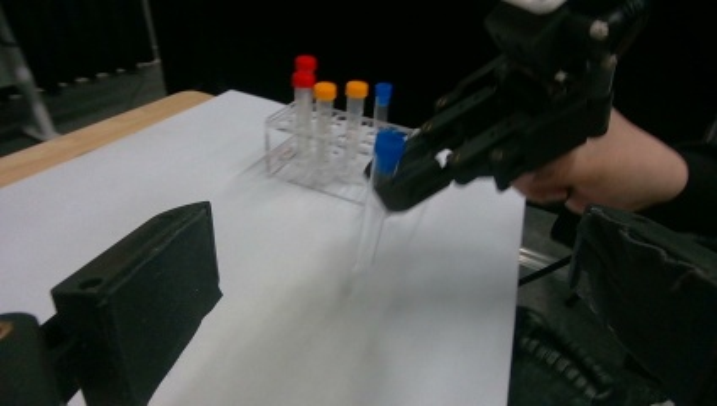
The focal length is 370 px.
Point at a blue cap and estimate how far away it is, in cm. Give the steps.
Position in the image: (389, 146)
Edge pixels: (389, 129), (389, 173)
Size in the image = 173 - 129 = 44 px
Physical size: about 2.4 cm
Distance from the camera = focal length * physical size / size in the image = 370 * 2.4 / 44 = 20.2 cm
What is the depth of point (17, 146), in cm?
148.4
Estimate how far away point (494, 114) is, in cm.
22.5
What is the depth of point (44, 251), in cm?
31.0
